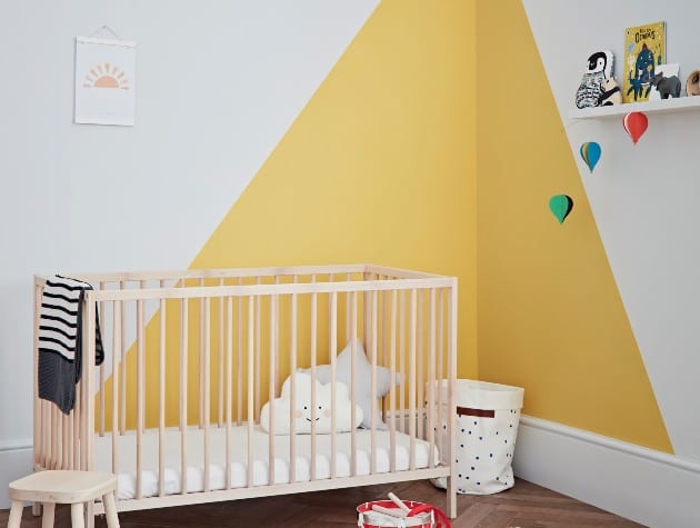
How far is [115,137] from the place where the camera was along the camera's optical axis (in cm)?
348

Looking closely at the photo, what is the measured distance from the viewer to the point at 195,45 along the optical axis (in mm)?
3602

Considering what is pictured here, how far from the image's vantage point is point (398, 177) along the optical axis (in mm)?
4016

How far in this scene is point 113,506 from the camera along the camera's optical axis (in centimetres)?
259

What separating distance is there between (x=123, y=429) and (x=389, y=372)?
97 cm

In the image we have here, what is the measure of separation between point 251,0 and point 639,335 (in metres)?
1.85

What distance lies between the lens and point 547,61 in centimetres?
371

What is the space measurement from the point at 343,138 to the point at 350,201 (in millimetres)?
251

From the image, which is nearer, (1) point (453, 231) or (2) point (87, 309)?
(2) point (87, 309)

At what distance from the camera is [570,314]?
360cm

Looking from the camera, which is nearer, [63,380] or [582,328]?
[63,380]

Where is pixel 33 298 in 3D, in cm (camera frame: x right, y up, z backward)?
(-104, -11, -326)

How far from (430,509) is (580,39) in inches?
69.1

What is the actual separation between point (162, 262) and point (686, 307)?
1.80 meters

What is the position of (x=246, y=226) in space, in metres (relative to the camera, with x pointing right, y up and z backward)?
(-0.39, 0.14, -3.73)

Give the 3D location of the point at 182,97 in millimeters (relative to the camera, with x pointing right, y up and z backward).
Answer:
(-607, 605, -3592)

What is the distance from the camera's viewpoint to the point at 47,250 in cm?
339

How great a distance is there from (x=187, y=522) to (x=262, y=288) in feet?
2.76

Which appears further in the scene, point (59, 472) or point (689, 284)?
point (689, 284)

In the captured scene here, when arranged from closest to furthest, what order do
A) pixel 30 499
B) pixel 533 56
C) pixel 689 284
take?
pixel 30 499
pixel 689 284
pixel 533 56

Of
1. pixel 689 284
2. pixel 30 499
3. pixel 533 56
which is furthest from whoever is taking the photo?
pixel 533 56

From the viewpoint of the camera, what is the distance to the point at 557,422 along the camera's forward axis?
3.68 metres

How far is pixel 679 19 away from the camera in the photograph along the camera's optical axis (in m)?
3.07
